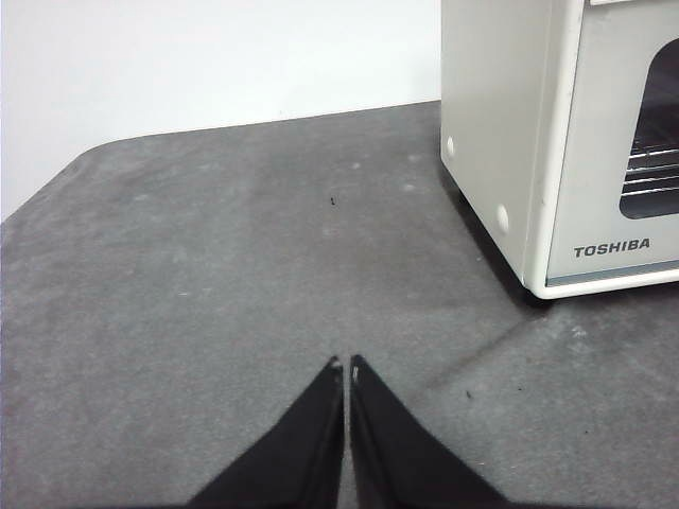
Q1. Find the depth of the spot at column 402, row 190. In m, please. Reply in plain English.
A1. The spot at column 402, row 190 sits about 0.472 m away.

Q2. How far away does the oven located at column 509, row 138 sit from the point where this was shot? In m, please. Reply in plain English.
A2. Depth: 0.270 m.

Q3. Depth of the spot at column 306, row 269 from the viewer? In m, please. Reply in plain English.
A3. Approximately 0.374 m.

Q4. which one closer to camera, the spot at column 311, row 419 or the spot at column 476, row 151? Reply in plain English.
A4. Pretty sure it's the spot at column 311, row 419.

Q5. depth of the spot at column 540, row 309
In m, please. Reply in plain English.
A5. It's 0.306 m away.

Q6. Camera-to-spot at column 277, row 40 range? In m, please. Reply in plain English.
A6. About 0.652 m from the camera.

